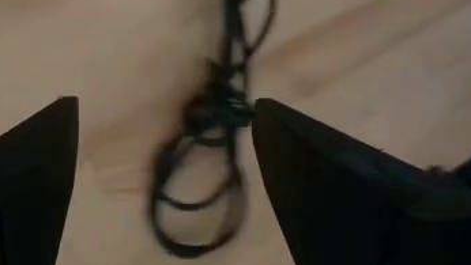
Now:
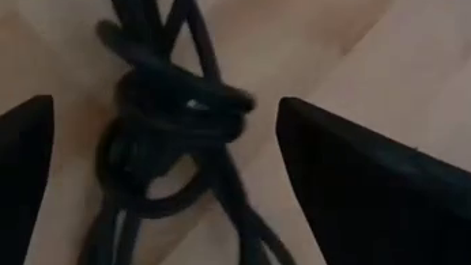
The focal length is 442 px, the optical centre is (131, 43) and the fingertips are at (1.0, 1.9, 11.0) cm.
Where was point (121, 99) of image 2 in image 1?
[207, 90]
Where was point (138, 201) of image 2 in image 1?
[197, 136]
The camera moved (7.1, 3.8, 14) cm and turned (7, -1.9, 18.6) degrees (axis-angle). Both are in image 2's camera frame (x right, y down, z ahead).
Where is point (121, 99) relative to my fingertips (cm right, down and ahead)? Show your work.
Same point in image 1: (207, 90)
Lens distortion: small
Corrected for the turn = (207, 90) rotated by (-7, 1.9, -18.6) degrees = (244, 115)
Disparity in x = 244 - 121 = 123 px
Pixels from centre = 244 - 131 = 113 px
Depth = (focal length * move right - pixels from centre * move ahead) / disparity = (442 * 7.1 - 113 * 14) / 123 = (3138.2 - 1582) / 123 = 1556.2 / 123 = 12.7 cm
Right of the camera = (x - centre x) * depth / focal length = (121 - 131) * 12.7 / 442 = -0.3 cm
Down from the camera = (y - centre y) * depth / focal length = (99 - 43) * 12.7 / 442 = 1.6 cm
Offset = (right, down, depth) - fingertips = (-0.3, 1.6, 12.7) - (1.0, 1.9, 11.0) = (-1.3, -0.3, 1.7) cm
Between the fingers? no
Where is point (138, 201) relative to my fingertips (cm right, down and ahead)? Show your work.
Same point in image 1: (197, 136)
Lens distortion: small
Corrected for the turn = (197, 136) rotated by (-7, 1.9, -18.6) degrees = (250, 164)
Disparity in x = 250 - 138 = 112 px
Pixels from centre = 250 - 131 = 119 px
Depth = (focal length * move right - pixels from centre * move ahead) / disparity = (442 * 7.1 - 119 * 14) / 112 = (3138.2 - 1666) / 112 = 1472.2 / 112 = 13.1 cm
Right of the camera = (x - centre x) * depth / focal length = (138 - 131) * 13.1 / 442 = 0.2 cm
Down from the camera = (y - centre y) * depth / focal length = (201 - 43) * 13.1 / 442 = 4.7 cm
Offset = (right, down, depth) - fingertips = (0.2, 4.7, 13.1) - (1.0, 1.9, 11.0) = (-0.8, 2.8, 2.1) cm
Between the fingers? no
